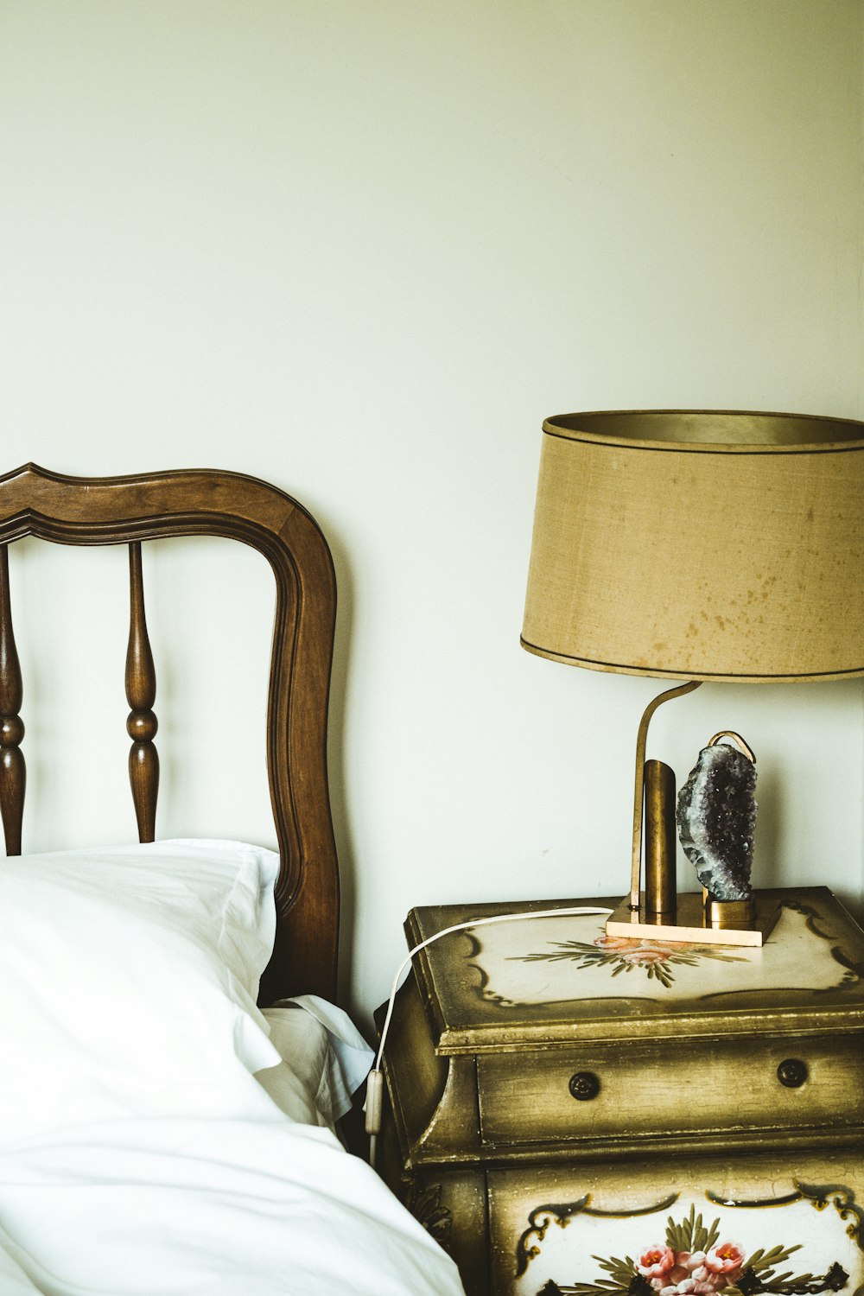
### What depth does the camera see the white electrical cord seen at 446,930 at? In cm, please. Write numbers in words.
one hundred seventy-six centimetres

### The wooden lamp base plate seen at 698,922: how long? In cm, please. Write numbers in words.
sixteen centimetres

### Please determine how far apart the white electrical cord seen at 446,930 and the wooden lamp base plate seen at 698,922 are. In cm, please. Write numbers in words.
twenty-five centimetres

